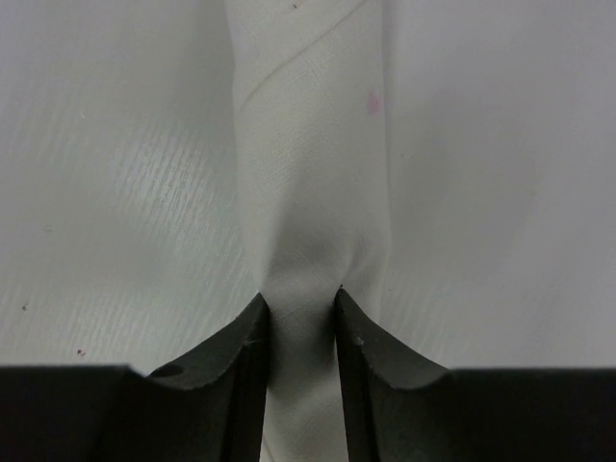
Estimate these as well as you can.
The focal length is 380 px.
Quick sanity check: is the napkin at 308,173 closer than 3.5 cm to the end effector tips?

No.

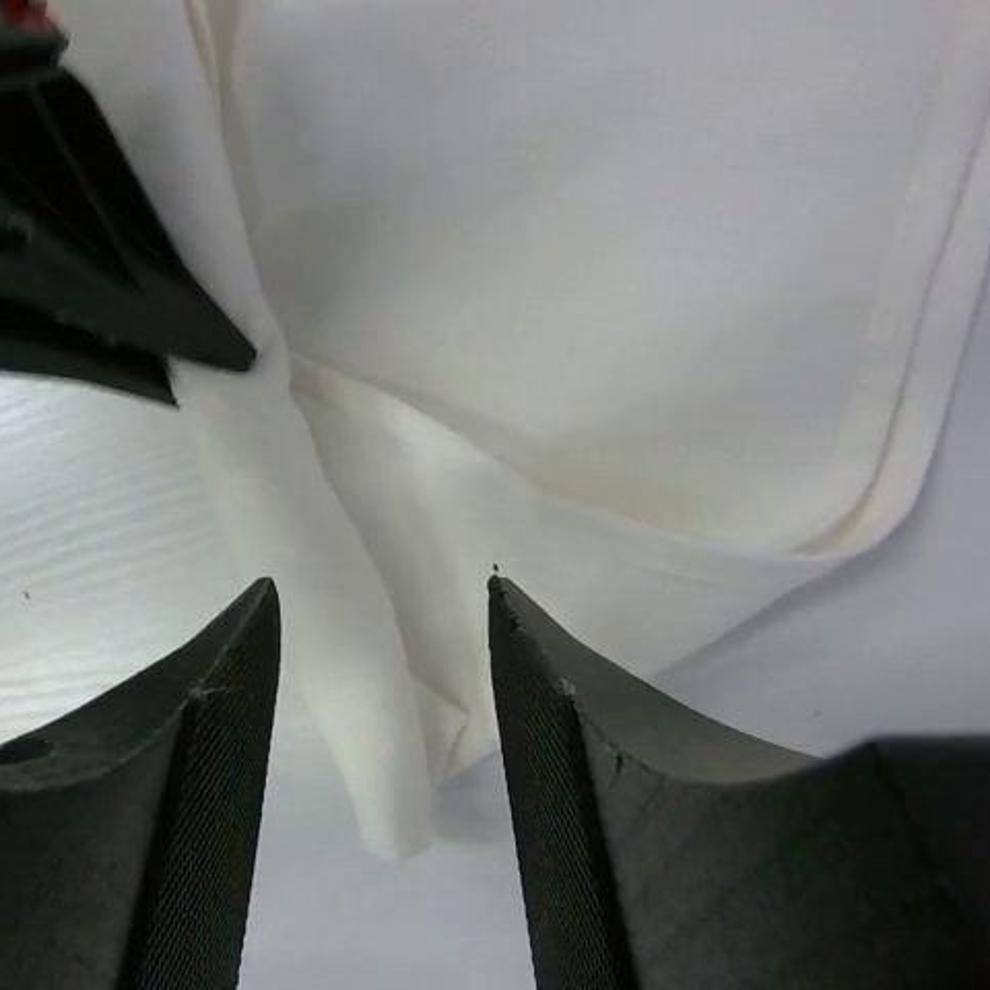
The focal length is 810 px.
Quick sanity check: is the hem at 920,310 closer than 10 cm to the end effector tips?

No.

